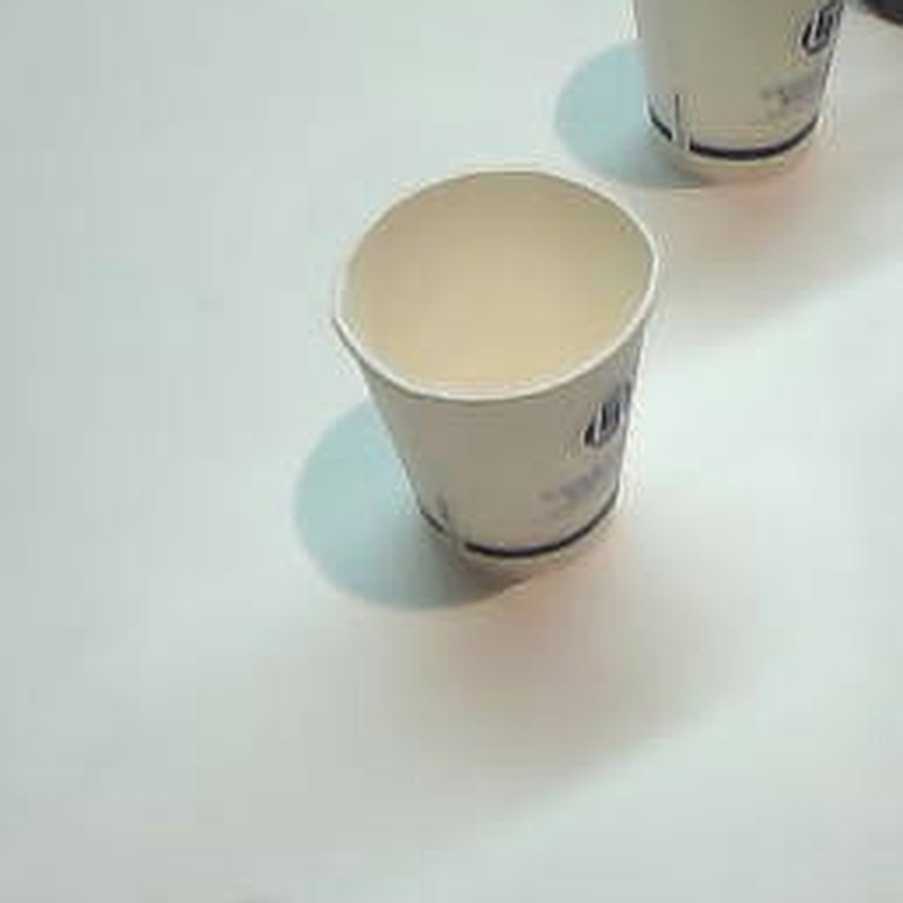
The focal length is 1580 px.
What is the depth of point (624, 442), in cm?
39.8
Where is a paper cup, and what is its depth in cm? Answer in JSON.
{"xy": [498, 295], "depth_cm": 40.8}
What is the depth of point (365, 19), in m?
0.566
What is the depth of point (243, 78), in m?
0.547
